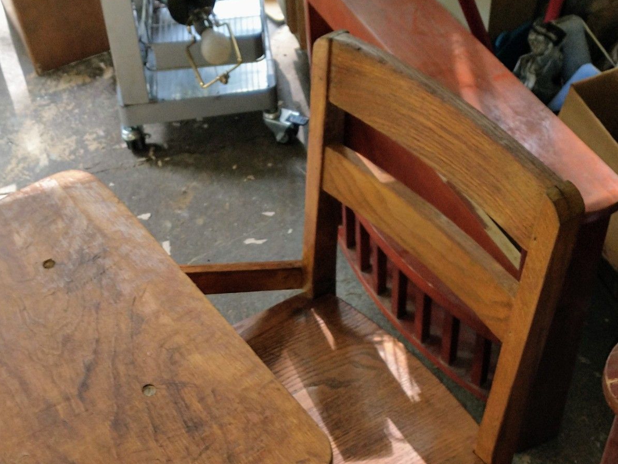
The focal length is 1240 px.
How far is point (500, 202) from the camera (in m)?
1.334
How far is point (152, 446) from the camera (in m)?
1.332
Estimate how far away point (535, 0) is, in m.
2.383
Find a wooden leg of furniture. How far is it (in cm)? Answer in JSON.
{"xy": [563, 339], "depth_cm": 177.0}
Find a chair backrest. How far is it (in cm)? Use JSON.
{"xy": [427, 226], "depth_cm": 146.3}
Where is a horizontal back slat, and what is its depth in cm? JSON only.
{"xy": [442, 134], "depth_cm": 138.1}
